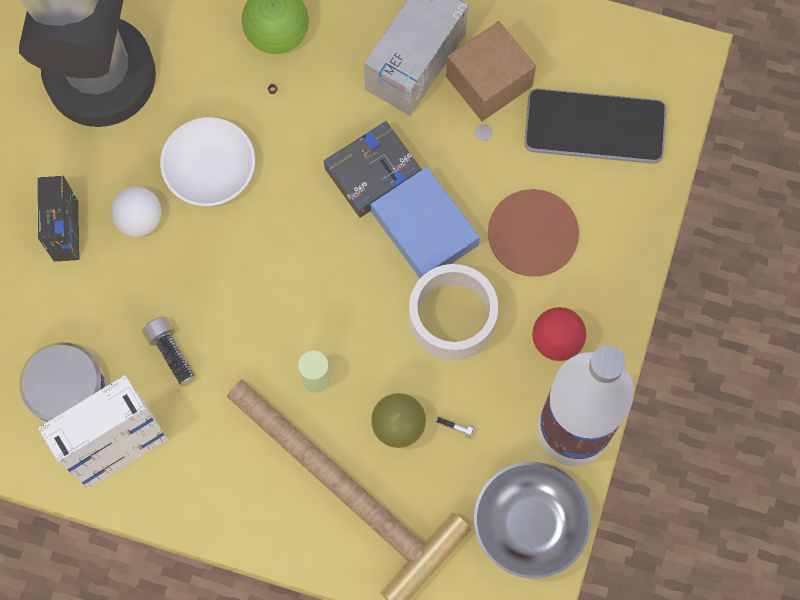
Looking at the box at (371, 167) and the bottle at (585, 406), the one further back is the box.
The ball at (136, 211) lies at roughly 1.73 meters from the camera.
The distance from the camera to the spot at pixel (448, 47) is 1.79 meters.
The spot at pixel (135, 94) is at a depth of 1.78 meters.
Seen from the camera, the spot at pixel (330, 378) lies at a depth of 1.73 meters.
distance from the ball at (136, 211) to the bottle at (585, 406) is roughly 0.54 meters
